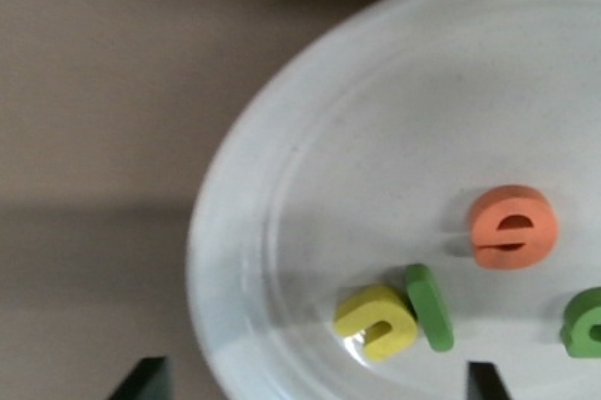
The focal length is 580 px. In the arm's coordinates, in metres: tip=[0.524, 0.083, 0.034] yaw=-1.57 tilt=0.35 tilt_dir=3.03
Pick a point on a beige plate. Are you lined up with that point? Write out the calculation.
Beige plate: at (329, 185)
Where the gripper would land: (330, 310)
Gap right in the picture ≈ 0.002 m
Gap up in the picture ≈ 0.047 m
Picture right, in the arm's axes = (cos(yaw), sin(yaw)) = (cos(-1.57), sin(-1.57)) = (0.001, -1.000)
Picture up, in the arm's axes = (-sin(yaw), cos(yaw)) = (1.000, 0.001)
Move = gap right × picture right + gap up × picture up = 0.002 × (0.001, -1.000) + 0.047 × (1.000, 0.001) = (0.047, -0.002) m
New position = tip + move = (0.524, 0.083) + (0.047, -0.002) = (0.571, 0.081) m
Distance to move = √(0.047² + (-0.002)²) = 0.047 m
Lined up (within 0.02 m)? 0.047 ≥ 0.02, so no
